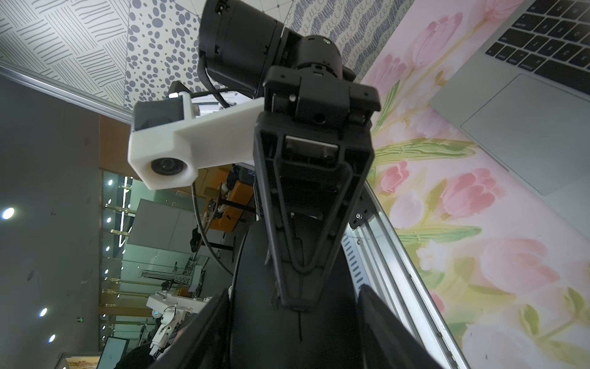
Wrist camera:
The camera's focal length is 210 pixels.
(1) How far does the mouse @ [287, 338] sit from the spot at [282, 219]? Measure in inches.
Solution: Roughly 1.8 in.
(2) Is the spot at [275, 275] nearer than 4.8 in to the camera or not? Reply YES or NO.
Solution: YES.
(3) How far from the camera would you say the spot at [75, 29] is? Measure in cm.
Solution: Roughly 50.8 cm.
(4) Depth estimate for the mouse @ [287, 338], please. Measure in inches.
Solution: Roughly 3.2 in.
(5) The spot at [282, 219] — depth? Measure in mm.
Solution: Roughly 99 mm.
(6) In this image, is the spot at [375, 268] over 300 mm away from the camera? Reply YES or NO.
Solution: YES.
